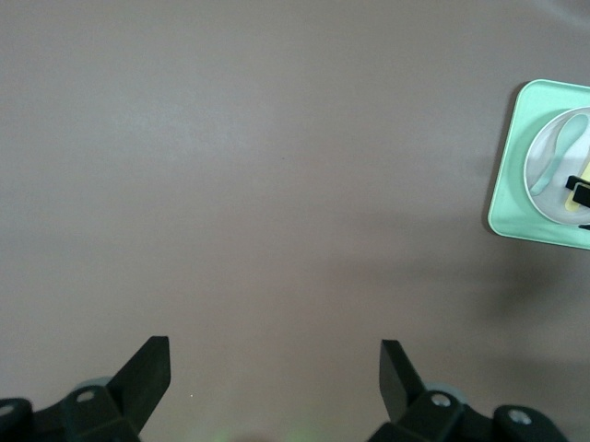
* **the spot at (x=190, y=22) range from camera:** 576 millimeters
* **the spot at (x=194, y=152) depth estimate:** 603 millimeters
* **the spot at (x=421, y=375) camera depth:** 655 millimeters
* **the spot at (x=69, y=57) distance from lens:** 581 millimeters
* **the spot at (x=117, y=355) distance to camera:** 645 millimeters
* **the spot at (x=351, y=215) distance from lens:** 618 millimeters
